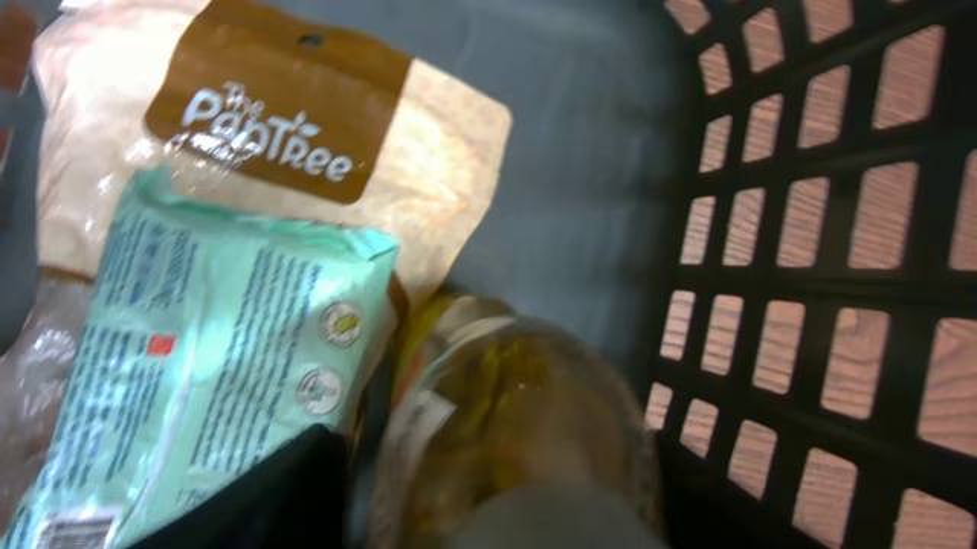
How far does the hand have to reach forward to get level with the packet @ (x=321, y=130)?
0.097 m.

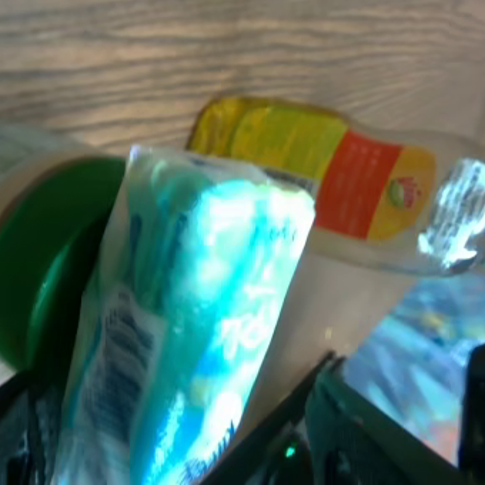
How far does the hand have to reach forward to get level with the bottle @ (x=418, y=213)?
0.087 m.

